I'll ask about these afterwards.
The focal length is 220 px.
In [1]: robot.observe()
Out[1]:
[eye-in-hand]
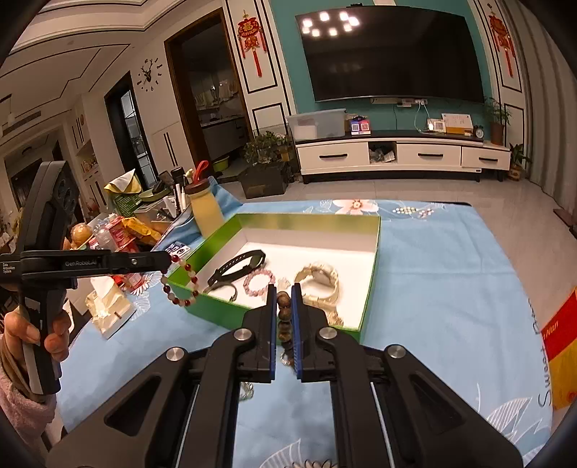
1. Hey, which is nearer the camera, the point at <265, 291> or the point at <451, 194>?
point at <265, 291>
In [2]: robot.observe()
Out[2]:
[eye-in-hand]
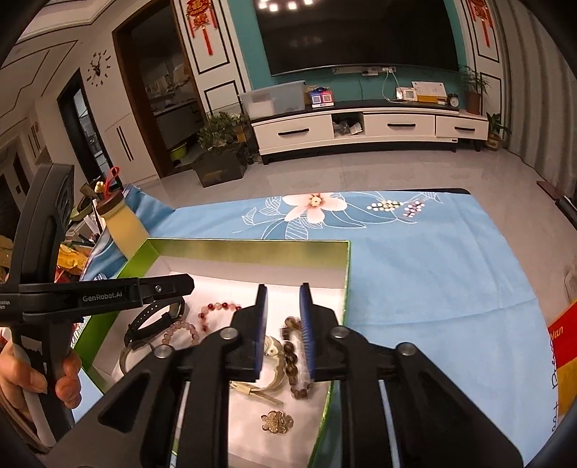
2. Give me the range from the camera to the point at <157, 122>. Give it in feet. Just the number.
7.5
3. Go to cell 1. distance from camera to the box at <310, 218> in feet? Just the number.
1.2
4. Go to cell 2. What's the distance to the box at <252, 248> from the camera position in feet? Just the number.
0.7
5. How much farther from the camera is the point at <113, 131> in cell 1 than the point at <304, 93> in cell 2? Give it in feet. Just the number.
4.0
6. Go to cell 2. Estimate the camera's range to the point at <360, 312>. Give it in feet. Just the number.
0.7
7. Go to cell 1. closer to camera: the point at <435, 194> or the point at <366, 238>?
point at <366, 238>
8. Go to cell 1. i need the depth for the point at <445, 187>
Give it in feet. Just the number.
4.6
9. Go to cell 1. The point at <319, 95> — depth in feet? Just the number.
5.5
